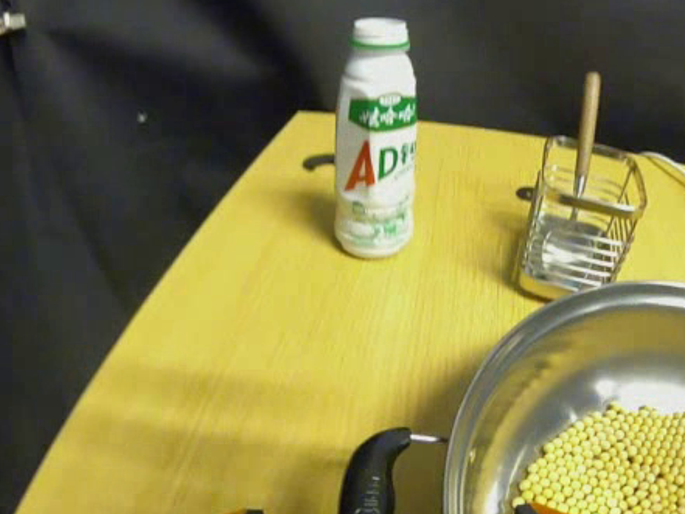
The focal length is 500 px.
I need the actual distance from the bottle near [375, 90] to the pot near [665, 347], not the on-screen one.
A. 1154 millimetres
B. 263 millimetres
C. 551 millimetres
B.
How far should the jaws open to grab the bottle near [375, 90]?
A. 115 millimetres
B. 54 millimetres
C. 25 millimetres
B.
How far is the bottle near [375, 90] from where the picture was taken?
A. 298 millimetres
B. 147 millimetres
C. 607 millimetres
A.
